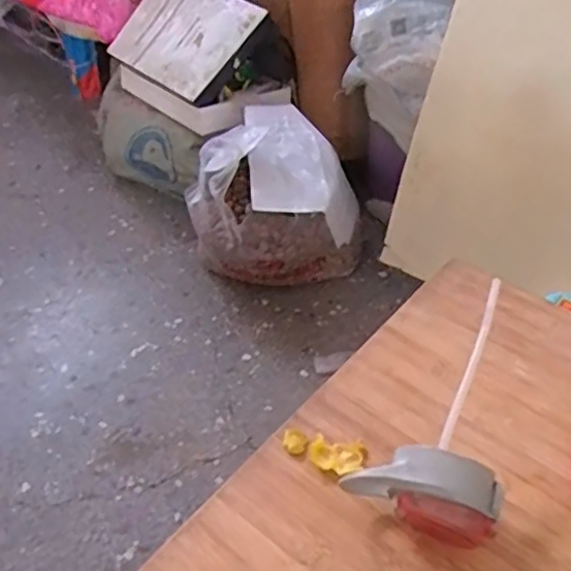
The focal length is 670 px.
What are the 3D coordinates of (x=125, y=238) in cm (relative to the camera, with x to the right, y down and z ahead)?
(-34.6, -10.3, 145.2)

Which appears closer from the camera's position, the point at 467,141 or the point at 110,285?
the point at 467,141

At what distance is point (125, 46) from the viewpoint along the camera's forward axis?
1.56 meters

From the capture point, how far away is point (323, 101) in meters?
1.44

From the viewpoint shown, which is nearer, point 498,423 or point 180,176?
point 498,423

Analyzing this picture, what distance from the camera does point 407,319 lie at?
24.77 inches

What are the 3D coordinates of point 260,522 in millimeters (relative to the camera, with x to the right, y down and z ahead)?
(-17, 168, 478)

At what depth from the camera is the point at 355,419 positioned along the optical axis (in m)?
0.54

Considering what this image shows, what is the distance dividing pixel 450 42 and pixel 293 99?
415mm

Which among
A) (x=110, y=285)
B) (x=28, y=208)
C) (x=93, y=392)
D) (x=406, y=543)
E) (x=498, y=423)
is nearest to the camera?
(x=406, y=543)

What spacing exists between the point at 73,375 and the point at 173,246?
0.37 metres

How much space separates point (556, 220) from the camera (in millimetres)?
1122

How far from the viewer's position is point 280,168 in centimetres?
121.0

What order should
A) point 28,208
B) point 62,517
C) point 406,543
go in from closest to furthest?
point 406,543 → point 62,517 → point 28,208

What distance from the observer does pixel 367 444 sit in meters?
0.52

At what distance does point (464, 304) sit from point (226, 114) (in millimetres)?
850

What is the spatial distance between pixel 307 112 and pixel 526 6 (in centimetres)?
52.5

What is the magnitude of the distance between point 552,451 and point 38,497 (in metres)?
0.75

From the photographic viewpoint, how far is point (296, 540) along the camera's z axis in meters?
0.47

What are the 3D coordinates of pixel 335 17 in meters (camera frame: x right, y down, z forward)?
(0.106, -0.574, 1.414)

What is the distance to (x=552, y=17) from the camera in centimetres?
108.1

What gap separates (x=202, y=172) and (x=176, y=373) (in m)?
0.38

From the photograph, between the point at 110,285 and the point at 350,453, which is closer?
the point at 350,453
